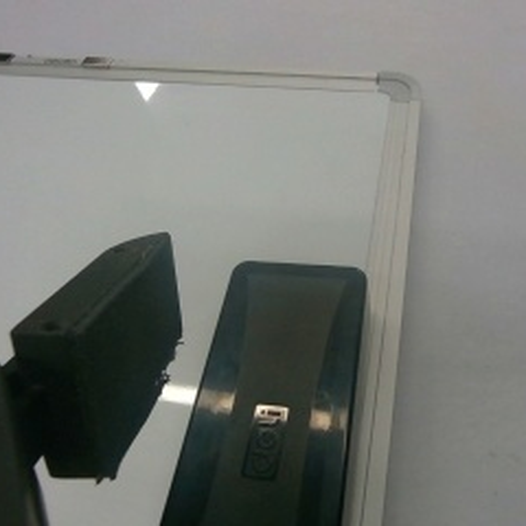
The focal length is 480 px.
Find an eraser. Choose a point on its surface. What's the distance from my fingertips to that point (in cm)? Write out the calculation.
Where the fingertips would meet: at (367, 290), depth ≈ 11.2 cm
Eraser: at (277, 384), depth ≈ 14.5 cm
Forward = object depth - fingertip depth = 14.5 - 11.2 = 3.3 cm
Right of the fingertips ≈ -2.5 cm
Down from the fingertips ≈ 3.1 cm
Straight-line distance = √(forward² + right² + down²) = √(3.3² + (-2.5)² + 3.1²) = 5.2 cm
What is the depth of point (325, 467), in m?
0.132
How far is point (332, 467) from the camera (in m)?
0.131
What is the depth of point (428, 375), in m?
0.186
